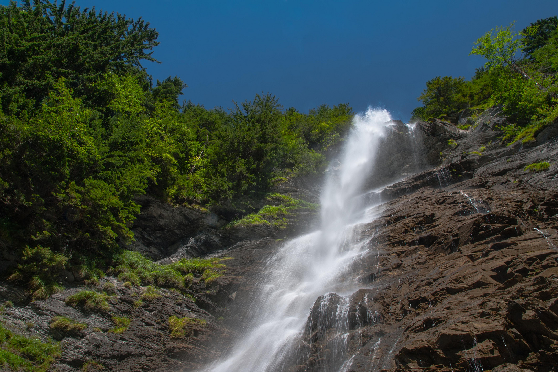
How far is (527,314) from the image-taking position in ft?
19.0

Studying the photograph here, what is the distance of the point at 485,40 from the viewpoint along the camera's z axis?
2341 cm

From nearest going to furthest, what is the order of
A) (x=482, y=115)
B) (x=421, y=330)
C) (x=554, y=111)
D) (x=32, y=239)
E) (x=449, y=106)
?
(x=421, y=330), (x=32, y=239), (x=554, y=111), (x=482, y=115), (x=449, y=106)

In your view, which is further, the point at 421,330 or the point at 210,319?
the point at 210,319

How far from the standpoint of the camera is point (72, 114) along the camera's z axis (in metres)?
11.5

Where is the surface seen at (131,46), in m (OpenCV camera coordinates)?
(-12.03, -11.32, 21.98)

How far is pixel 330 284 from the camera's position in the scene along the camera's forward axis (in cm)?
1257

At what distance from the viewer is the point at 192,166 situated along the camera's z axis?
822 inches

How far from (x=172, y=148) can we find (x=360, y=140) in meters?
23.1

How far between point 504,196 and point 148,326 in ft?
55.4

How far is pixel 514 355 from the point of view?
5.46 meters

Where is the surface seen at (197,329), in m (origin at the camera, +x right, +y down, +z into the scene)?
(-3.46, 6.06, 11.41)

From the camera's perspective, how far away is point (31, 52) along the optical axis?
13195mm

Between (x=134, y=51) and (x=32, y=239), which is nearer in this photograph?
(x=32, y=239)

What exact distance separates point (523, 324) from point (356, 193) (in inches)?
852

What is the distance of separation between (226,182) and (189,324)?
1002 centimetres

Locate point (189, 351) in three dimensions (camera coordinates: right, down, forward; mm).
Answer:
(-3438, 6342, 10352)

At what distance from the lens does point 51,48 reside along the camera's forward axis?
47.4 ft

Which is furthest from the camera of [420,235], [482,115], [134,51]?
[482,115]

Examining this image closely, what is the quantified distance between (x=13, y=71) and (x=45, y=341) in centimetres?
1225

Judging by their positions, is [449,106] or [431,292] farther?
[449,106]

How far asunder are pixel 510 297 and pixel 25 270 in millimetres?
14077

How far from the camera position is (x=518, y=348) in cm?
552
